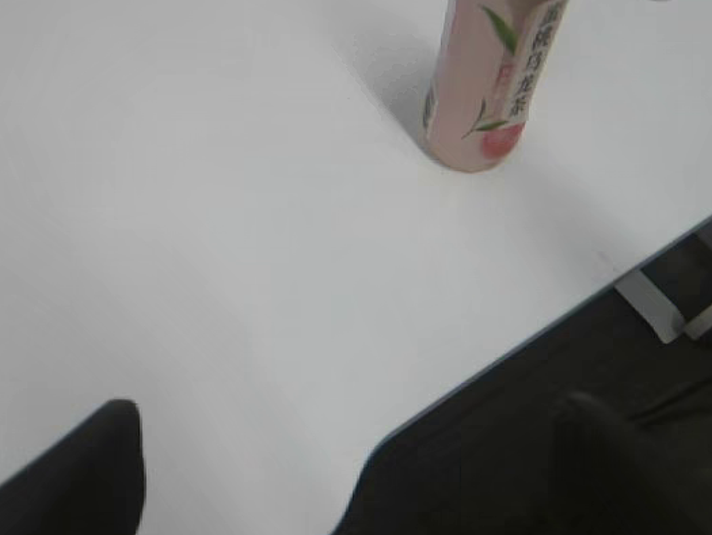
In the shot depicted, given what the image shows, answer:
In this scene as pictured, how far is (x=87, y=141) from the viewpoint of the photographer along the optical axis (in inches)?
16.70

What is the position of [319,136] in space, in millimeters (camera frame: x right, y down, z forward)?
(-24, -85, 431)

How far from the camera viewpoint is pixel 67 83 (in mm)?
447

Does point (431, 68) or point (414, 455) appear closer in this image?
point (431, 68)

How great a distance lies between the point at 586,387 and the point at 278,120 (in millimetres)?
927

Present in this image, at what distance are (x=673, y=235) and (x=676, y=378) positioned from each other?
2.962 feet

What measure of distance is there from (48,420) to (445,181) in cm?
26.3

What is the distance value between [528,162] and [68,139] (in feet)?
0.968

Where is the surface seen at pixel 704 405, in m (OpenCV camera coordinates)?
(0.594, 0.234, 1.180)

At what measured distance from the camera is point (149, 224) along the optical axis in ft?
1.301

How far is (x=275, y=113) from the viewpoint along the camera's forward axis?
43.9cm

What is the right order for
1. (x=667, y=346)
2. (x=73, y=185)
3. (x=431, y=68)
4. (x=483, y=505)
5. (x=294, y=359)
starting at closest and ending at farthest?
(x=294, y=359) → (x=73, y=185) → (x=431, y=68) → (x=483, y=505) → (x=667, y=346)

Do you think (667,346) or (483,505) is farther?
(667,346)

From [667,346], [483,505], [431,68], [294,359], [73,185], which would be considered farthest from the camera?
[667,346]

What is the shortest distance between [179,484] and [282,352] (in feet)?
0.272

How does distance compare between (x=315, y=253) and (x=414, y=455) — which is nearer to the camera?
(x=315, y=253)

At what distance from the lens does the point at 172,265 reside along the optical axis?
38.5cm

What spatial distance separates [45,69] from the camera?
0.452 metres

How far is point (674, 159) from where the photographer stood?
0.429 m

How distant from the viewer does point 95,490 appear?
3.81 inches

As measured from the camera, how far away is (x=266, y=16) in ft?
1.577

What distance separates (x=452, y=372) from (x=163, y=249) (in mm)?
180

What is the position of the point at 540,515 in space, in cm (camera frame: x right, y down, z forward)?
(29.0, 39.0, 108.2)
